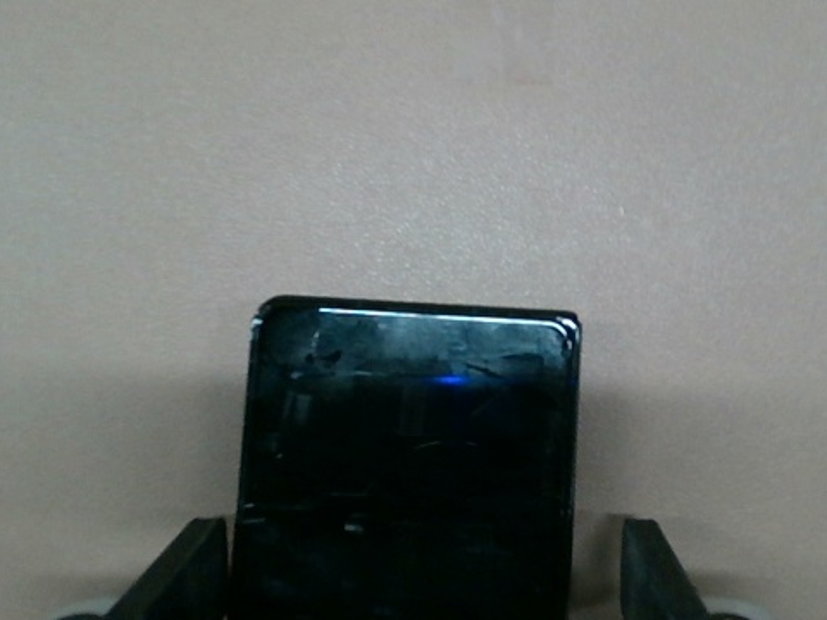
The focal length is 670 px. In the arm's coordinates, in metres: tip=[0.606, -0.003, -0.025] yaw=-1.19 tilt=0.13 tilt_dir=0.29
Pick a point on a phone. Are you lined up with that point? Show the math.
Phone: at (402, 546)
Going straight down, the gripper lands at: (425, 535)
Offset right in the image: about -0.003 m
Offset up in the image: about 0.009 m
Image right, in the arm's axes = (cos(yaw), sin(yaw)) = (cos(-1.19), sin(-1.19)) = (0.372, -0.928)
Image up, in the arm's axes = (-sin(yaw), cos(yaw)) = (0.928, 0.372)
Move = offset right * image right + offset up * image up = -0.003 * (0.372, -0.928) + 0.009 * (0.928, 0.372) = (0.007, 0.006) m
Goal = tip + move = (0.606, -0.003) + (0.007, 0.006) = (0.613, 0.003) m
Distance to move = sqrt(0.007^2 + 0.006^2) = 0.009 m
Lined up (within 0.02 m)? 0.009 < 0.02, so yes
